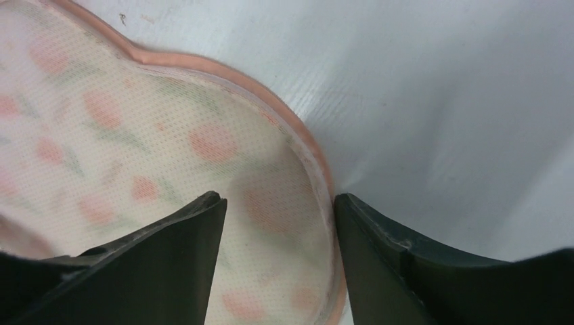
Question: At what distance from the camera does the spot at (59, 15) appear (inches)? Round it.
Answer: 7 in

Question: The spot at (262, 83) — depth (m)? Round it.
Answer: 0.15 m

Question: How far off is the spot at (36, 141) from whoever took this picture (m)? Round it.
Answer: 0.20 m

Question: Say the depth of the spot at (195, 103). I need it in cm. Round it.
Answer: 16 cm

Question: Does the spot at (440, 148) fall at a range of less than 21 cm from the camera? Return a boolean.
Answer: true

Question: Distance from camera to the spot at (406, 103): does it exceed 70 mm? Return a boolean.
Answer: true

